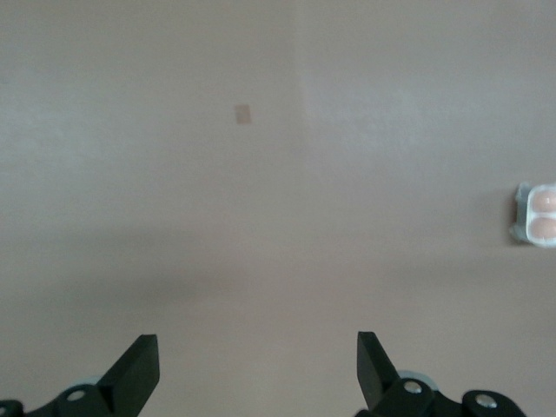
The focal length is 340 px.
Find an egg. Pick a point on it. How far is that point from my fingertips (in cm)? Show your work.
Where the fingertips would meet: pixel (259, 339), depth ~ 16.4 cm
Egg: pixel (543, 201), depth ~ 55.3 cm
Forward = object depth - fingertip depth = 55.3 - 16.4 = 38.9 cm
Right of the fingertips ~ 44.6 cm
Down from the fingertips ~ -7.9 cm
Straight-line distance = sqrt(forward**2 + right**2 + down**2) = sqrt(38.9**2 + 44.6**2 + (-7.9)**2) = 59.7 cm
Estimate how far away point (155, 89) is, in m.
0.53
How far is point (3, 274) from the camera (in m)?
0.56
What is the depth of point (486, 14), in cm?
54.8
